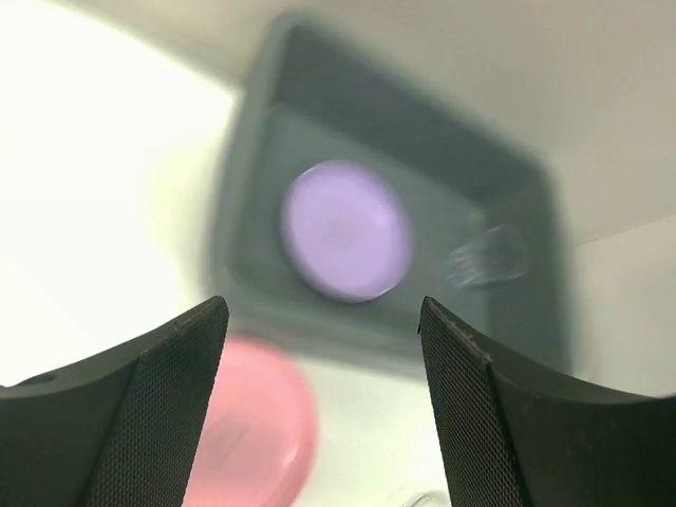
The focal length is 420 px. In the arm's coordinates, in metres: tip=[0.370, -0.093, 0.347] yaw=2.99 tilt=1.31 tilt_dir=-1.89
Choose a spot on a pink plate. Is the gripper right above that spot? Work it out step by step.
Pink plate: pixel (255, 456)
Going straight down, the gripper lands at: (159, 377)
Offset right in the image ≈ 0.107 m
Offset up in the image ≈ -0.076 m
Image right, in the arm's axes = (cos(yaw), sin(yaw)) = (cos(2.99), sin(2.99)) = (-0.989, 0.151)
Image up, in the arm's axes = (-sin(yaw), cos(yaw)) = (-0.151, -0.989)
Move = offset right * image right + offset up * image up = 0.107 * (-0.989, 0.151) + (-0.076) * (-0.151, -0.989) = (-0.094, 0.091) m
New position = tip + move = (0.370, -0.093) + (-0.094, 0.091) = (0.276, -0.002) m
Distance to move = sqrt((-0.094)^2 + 0.091^2) = 0.131 m
Lined up (within 0.02 m)? 0.131 >= 0.02, so no
